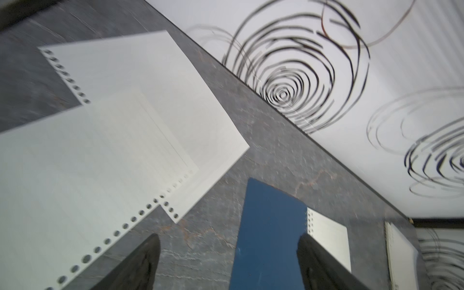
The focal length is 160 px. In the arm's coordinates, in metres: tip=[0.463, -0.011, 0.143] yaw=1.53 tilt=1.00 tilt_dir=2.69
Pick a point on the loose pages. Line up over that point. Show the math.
Loose pages: pixel (75, 176)
Where the gripper would land: (173, 229)
Error right in the image ≈ -0.107 m
Error up in the image ≈ 0.051 m
Image right, in the arm's axes = (cos(yaw), sin(yaw)) = (cos(1.53), sin(1.53)) = (0.041, 0.999)
Image up, in the arm's axes = (-sin(yaw), cos(yaw)) = (-0.999, 0.041)
Move = error right × image right + error up × image up = -0.107 × (0.041, 0.999) + 0.051 × (-0.999, 0.041) = (-0.055, -0.105) m
New position = tip + move = (0.463, -0.011) + (-0.055, -0.105) = (0.408, -0.116) m
Distance to move = √((-0.055)² + (-0.105)²) = 0.119 m
Lined up before the move (within 0.02 m)? 0.119 ≥ 0.02, so no
